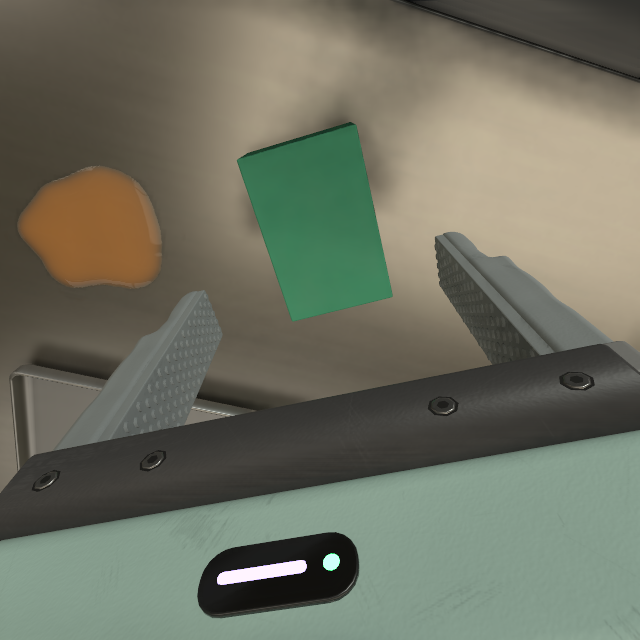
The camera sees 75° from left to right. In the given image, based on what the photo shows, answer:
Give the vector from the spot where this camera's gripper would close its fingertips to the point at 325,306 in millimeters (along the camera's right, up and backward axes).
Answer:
(2, -6, -74)

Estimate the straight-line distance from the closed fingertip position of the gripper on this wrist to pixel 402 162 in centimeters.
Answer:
11.7

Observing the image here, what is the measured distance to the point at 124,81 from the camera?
234mm

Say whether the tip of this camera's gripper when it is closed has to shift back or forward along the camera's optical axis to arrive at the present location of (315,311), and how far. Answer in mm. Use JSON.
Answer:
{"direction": "forward", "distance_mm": 75}

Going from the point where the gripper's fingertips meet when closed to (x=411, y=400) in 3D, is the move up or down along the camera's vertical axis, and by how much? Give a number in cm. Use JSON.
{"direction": "down", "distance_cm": 2.8}

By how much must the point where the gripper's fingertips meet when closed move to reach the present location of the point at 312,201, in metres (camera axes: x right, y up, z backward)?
(-0.005, 0.051, -0.045)

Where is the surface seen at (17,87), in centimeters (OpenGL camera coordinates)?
(-17.0, 13.1, -23.6)

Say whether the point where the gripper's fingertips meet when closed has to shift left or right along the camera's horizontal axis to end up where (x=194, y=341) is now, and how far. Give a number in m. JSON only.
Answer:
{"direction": "left", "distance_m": 0.049}

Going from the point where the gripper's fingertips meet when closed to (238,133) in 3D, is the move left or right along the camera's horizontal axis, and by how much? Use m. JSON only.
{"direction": "left", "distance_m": 0.049}

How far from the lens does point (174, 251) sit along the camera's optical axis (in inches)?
10.99

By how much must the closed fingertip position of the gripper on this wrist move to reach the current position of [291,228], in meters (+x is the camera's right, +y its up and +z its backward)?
(-0.017, 0.038, -0.052)

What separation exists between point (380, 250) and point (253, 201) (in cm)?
7.7

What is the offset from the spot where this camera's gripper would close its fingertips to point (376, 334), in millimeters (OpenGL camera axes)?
(40, -25, -123)

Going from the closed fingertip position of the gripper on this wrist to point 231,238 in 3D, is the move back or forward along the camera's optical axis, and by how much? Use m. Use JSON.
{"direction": "forward", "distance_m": 0.090}

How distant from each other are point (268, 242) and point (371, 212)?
0.199ft

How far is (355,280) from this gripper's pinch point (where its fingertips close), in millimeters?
70

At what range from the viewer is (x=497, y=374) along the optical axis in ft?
0.233

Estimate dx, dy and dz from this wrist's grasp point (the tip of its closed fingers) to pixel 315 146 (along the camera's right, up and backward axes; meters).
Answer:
(-0.003, 0.076, -0.032)

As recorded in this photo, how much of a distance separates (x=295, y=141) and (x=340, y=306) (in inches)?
3.83

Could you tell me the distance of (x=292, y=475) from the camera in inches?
2.45
